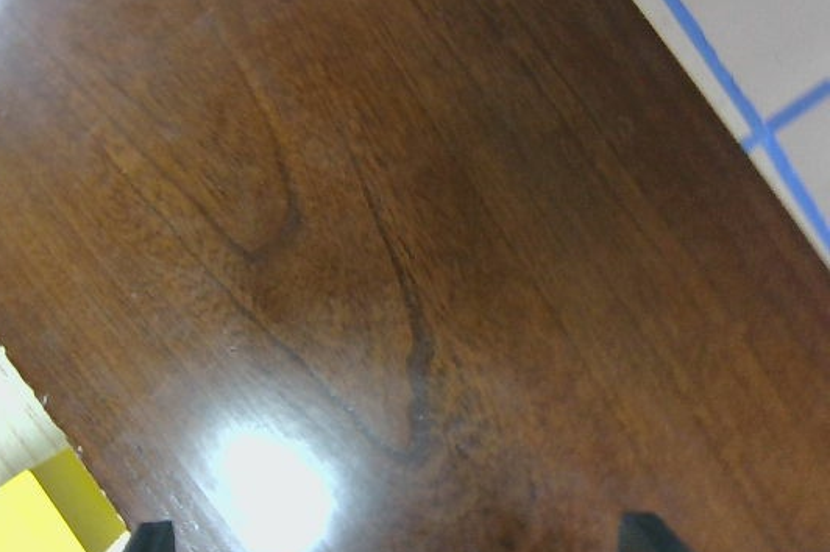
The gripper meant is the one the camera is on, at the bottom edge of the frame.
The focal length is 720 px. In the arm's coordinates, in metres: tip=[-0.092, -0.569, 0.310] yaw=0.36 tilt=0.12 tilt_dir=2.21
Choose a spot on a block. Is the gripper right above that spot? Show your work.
Block: pixel (24, 543)
Going straight down, the gripper lands at: (379, 436)
Error right in the image ~ -0.150 m
Error up in the image ~ -0.052 m
Image right, in the arm's axes = (cos(yaw), sin(yaw)) = (cos(0.36), sin(0.36)) = (0.936, 0.352)
Image up, in the arm's axes = (-sin(yaw), cos(yaw)) = (-0.352, 0.936)
Move = error right * image right + error up * image up = -0.150 * (0.936, 0.352) + (-0.052) * (-0.352, 0.936) = (-0.122, -0.101) m
Goal = tip + move = (-0.092, -0.569) + (-0.122, -0.101) = (-0.214, -0.670) m
Distance to move = sqrt((-0.122)**2 + (-0.101)**2) = 0.158 m
Lined up (within 0.02 m)? 0.158 >= 0.02, so no
